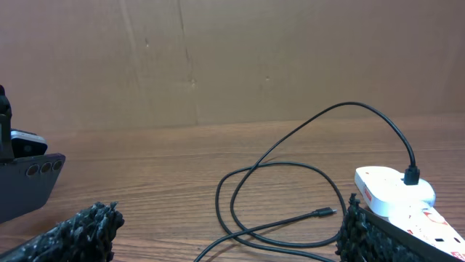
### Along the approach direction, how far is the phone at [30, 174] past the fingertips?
Estimated 141 mm.

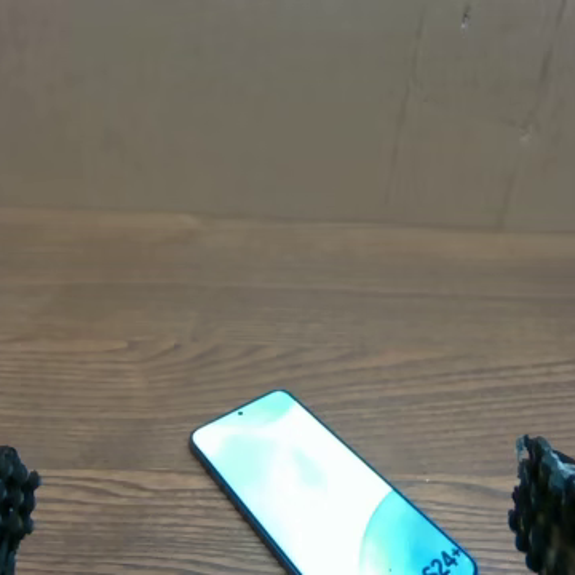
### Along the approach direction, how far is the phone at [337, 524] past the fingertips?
Estimated 114 mm.

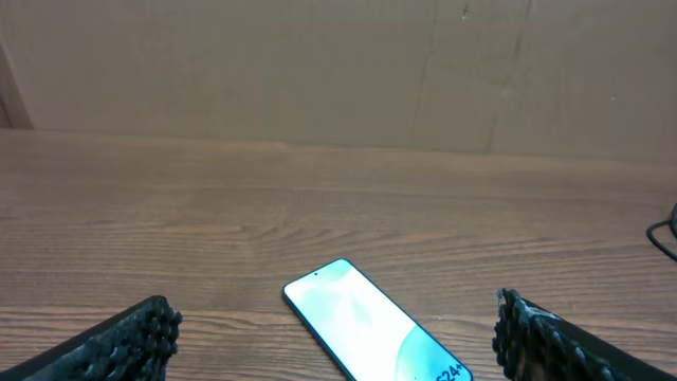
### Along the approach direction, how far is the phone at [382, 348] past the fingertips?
Estimated 113 mm.

